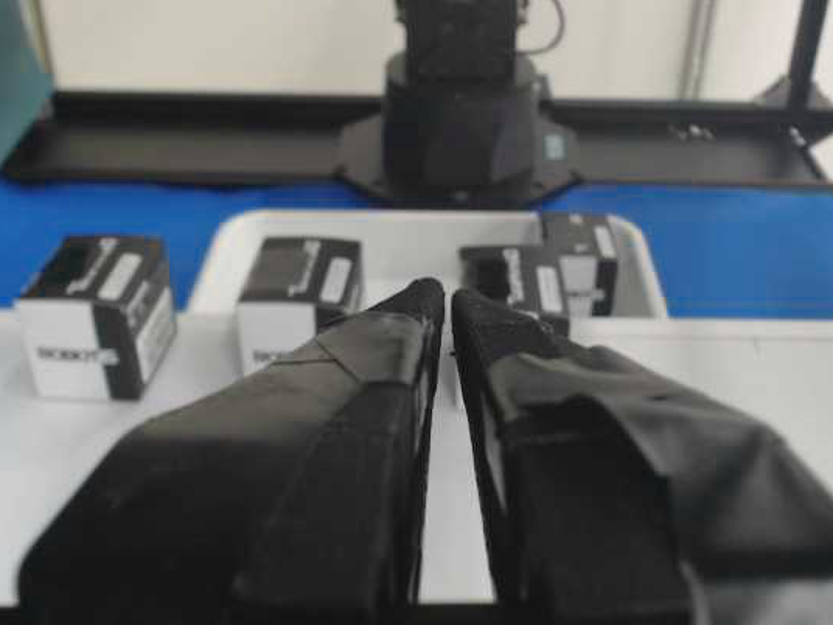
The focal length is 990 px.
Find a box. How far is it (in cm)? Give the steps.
Position in the image: (97, 311)
Edge pixels: (95, 237), (95, 398)
Span in the image = 398 − 237 = 161 px
Physical span ≈ 7.8 cm
Distance = focal length × physical span / span in the image = 990 × 7.8 / 161 = 48.0 cm
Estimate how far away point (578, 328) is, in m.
0.522
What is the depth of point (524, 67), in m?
0.827
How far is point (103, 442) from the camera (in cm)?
44.1
